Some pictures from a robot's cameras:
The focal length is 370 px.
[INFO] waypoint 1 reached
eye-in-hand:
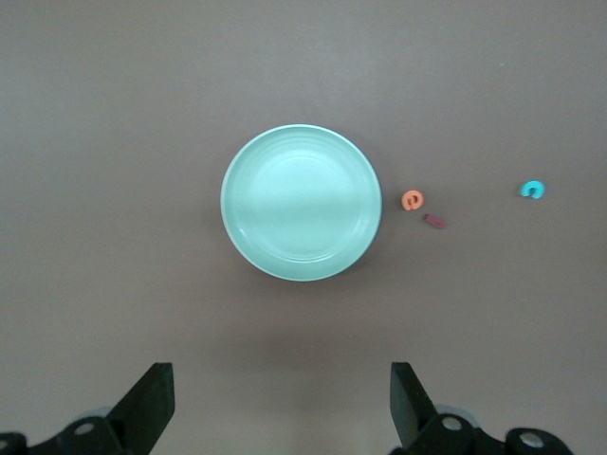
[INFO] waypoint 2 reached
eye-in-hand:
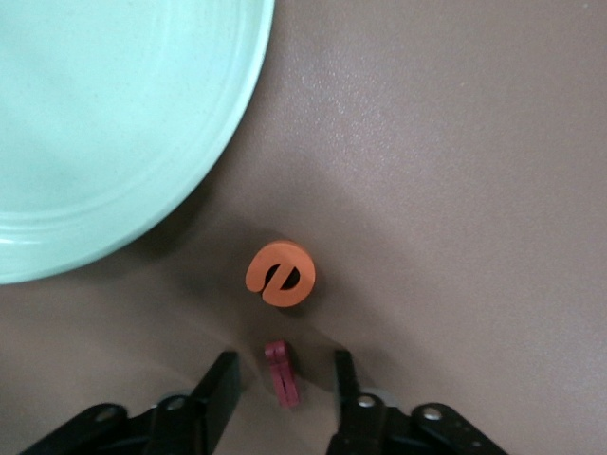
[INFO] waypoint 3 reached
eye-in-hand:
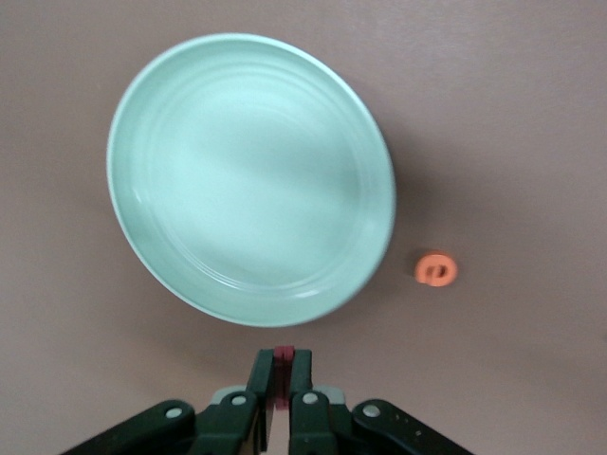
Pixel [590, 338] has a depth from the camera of 10.1 in.
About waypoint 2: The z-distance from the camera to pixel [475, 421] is 6.2 in.
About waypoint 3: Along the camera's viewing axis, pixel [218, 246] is 11.2 in out.
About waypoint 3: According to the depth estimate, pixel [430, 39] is 8.3 in from the camera.
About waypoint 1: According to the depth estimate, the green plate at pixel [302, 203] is 18.7 in from the camera.
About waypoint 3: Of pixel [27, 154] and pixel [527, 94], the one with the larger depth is pixel [27, 154].
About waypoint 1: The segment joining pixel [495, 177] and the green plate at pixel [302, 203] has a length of 9.6 in.
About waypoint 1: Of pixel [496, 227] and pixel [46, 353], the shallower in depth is pixel [496, 227].
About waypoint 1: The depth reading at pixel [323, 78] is 17.2 in.
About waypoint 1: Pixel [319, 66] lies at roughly 17.1 in from the camera.
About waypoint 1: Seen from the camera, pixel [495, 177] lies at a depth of 18.0 in.
